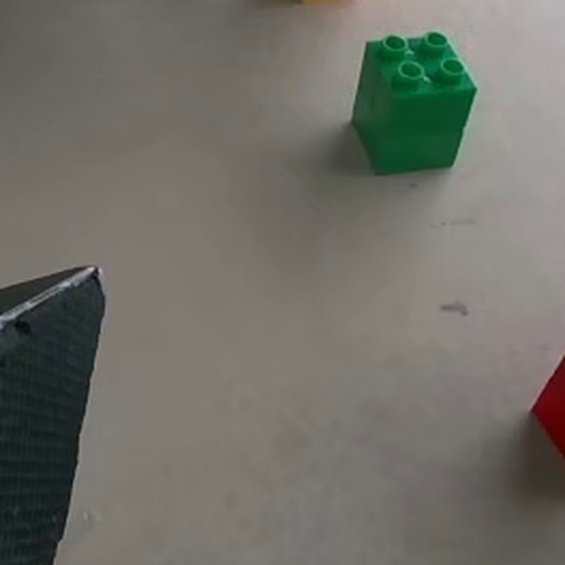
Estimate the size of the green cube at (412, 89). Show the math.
True size ≈ 4.7 cm
Edges: (407, 37), (420, 169)
Size in the image = √((420 - 407)² + (169 - 37)²) = 133 px
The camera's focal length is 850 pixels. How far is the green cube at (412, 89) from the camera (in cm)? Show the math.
Distance = focal length · true size / size in the image = 850 · 4.7 / 133 = 30.0 cm
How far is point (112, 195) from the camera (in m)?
0.279
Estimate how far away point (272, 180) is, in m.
0.292
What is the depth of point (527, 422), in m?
0.239
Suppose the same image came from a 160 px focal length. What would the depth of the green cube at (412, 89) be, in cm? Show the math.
Distance = focal length · true size / size in the image = 160 · 4.7 / 133 = 5.7 cm
